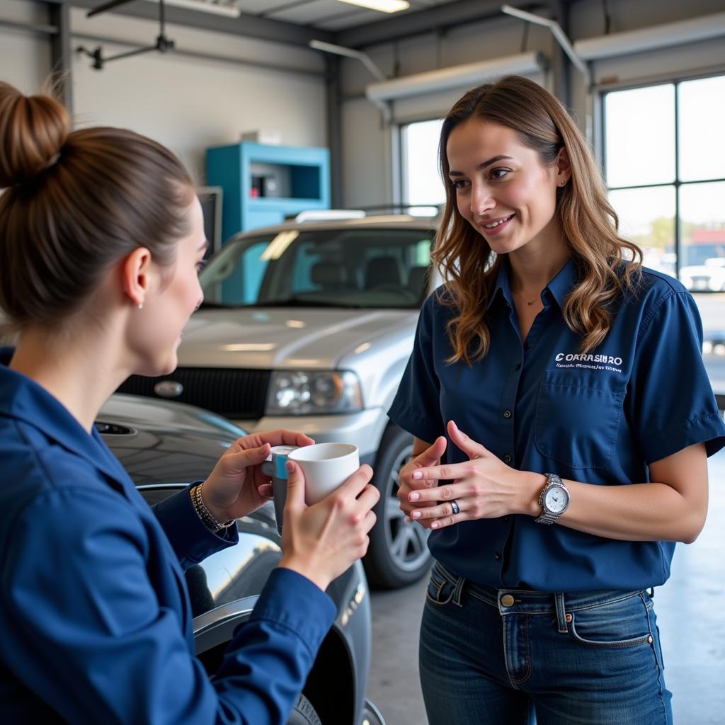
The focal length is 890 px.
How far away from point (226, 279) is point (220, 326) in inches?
31.5

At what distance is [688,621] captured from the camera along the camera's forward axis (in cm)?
381

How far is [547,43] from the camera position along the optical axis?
420 inches

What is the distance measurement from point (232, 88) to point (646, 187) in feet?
18.0

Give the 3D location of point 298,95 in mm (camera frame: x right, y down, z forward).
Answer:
(-912, -3795, 12695)

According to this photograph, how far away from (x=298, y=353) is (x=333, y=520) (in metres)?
2.89

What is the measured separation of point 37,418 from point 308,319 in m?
3.54

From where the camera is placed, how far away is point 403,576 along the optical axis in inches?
163

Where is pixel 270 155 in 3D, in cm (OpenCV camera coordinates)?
(-117, -265, 1140)

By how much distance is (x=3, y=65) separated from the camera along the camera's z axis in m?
9.45

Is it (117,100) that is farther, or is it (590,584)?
(117,100)

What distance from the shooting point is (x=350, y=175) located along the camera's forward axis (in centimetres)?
1317

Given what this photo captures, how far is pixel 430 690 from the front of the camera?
1766 millimetres

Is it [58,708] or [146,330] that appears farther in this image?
[146,330]

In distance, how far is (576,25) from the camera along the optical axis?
1056 centimetres

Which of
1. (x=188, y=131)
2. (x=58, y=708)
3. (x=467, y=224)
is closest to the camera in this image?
(x=58, y=708)

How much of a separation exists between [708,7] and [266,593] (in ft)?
33.0

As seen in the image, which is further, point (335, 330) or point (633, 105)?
point (633, 105)

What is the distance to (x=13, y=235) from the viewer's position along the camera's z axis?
1.03 metres

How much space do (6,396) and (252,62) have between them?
38.6 feet

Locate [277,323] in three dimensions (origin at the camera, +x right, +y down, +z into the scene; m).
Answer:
(-0.43, -0.19, 4.46)

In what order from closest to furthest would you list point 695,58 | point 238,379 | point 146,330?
point 146,330
point 238,379
point 695,58

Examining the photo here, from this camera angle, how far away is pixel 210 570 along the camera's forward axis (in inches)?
69.0
